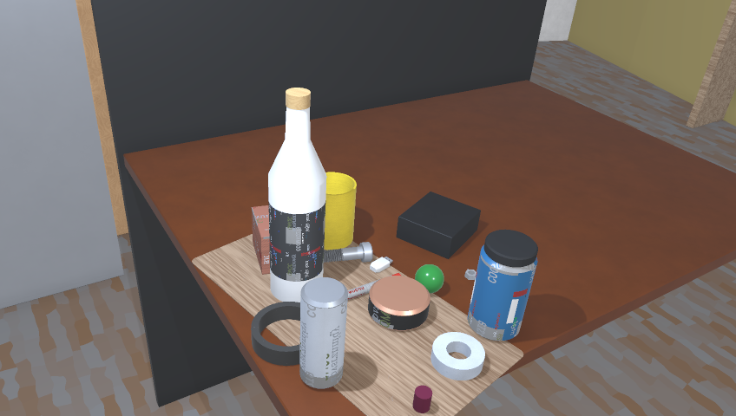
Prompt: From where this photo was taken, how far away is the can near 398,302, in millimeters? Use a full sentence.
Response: The z-distance from the camera to the can near 398,302 is 827 millimeters.

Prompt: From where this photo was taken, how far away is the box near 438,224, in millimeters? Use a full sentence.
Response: The z-distance from the camera to the box near 438,224 is 990 millimeters.

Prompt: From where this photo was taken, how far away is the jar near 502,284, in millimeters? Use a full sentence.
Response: The z-distance from the camera to the jar near 502,284 is 771 millimeters.

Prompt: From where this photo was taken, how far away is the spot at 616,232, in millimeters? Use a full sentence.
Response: The z-distance from the camera to the spot at 616,232 is 1087 millimeters.

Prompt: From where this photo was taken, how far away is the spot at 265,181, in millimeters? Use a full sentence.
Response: The z-distance from the camera to the spot at 265,181 is 1159 millimeters.

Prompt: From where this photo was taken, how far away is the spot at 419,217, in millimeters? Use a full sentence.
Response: The z-distance from the camera to the spot at 419,217 is 1006 millimeters.

